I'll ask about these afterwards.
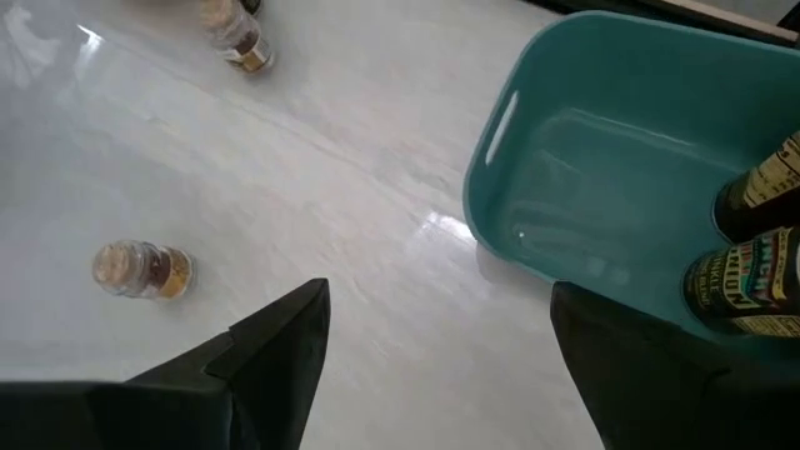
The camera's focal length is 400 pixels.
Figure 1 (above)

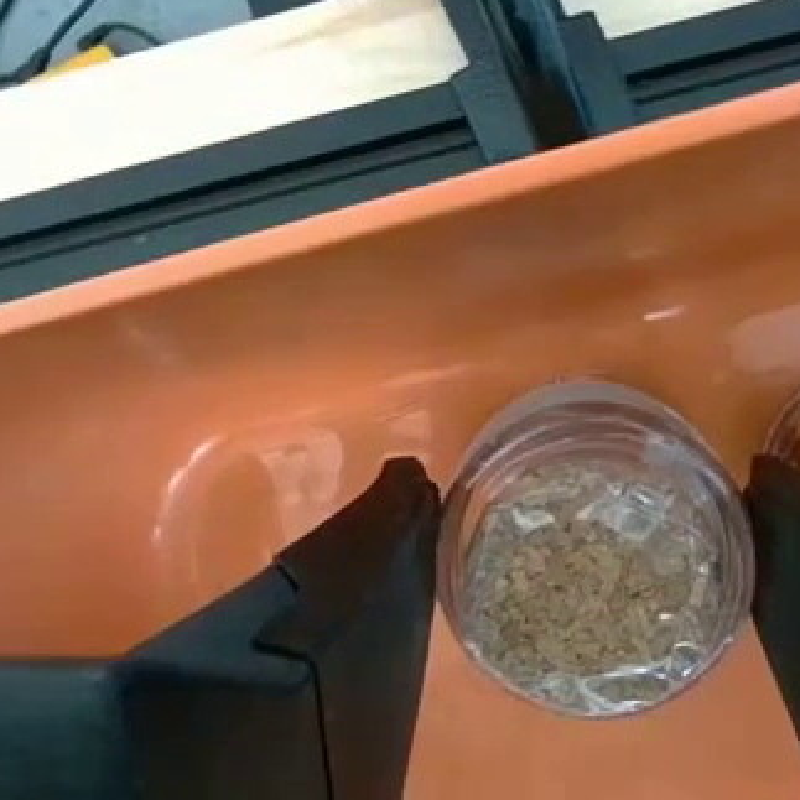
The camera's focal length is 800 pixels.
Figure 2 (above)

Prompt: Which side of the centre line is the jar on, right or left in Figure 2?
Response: right

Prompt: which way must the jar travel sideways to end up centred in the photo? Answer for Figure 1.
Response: right

